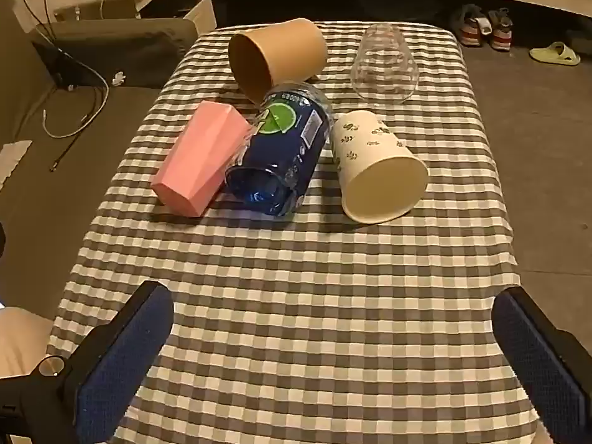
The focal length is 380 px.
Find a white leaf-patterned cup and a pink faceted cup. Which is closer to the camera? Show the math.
White leaf-patterned cup: at (379, 166), depth ≈ 27.9 cm
Pink faceted cup: at (201, 159), depth ≈ 31.4 cm
Depths: 27.9 < 31.4
Answer: white leaf-patterned cup
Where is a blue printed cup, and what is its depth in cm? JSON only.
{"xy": [281, 150], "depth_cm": 30.0}
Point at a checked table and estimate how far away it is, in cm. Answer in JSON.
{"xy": [309, 349], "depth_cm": 25.4}
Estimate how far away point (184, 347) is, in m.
0.25
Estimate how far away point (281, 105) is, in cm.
32.5
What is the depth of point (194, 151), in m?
0.32
